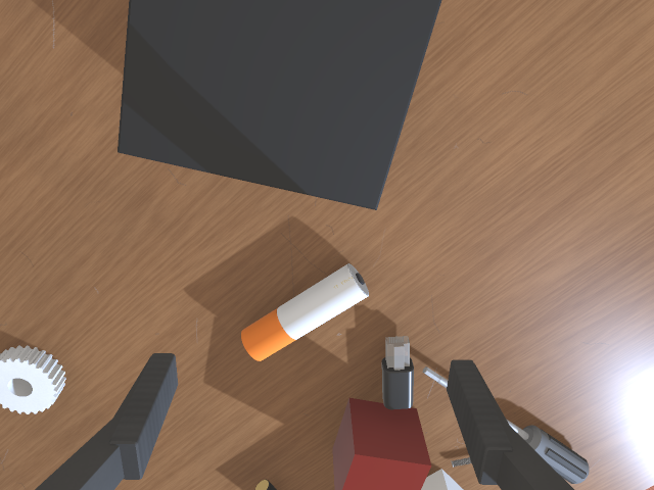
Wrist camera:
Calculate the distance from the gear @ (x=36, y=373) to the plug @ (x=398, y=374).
18.4 cm.

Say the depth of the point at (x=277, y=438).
30.2 cm.

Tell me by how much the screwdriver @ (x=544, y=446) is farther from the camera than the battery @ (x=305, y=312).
4.5 cm.

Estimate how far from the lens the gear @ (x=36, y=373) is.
26.2 cm.

